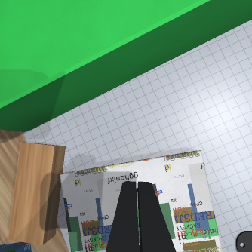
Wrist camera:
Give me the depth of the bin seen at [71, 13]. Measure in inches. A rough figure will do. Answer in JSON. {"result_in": 11}
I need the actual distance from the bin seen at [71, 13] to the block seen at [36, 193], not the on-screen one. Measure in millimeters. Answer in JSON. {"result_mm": 170}
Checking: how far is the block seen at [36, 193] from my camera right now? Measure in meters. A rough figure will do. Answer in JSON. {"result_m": 0.25}
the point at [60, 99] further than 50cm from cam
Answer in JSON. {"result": false}
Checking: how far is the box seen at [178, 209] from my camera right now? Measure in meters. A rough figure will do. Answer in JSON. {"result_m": 0.23}
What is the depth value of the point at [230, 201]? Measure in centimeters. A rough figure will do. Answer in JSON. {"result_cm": 26}
